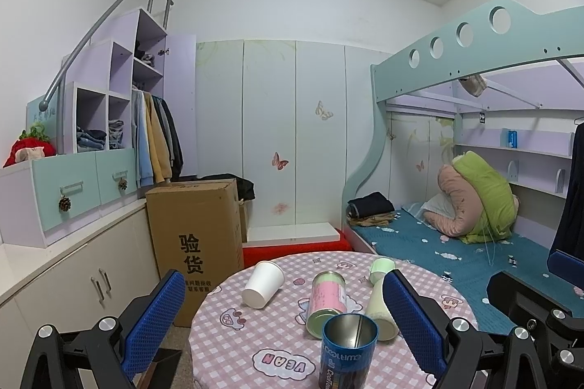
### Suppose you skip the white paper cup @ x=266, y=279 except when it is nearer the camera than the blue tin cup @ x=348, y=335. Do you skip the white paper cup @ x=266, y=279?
yes

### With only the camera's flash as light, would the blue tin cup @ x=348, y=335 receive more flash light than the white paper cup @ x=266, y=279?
yes

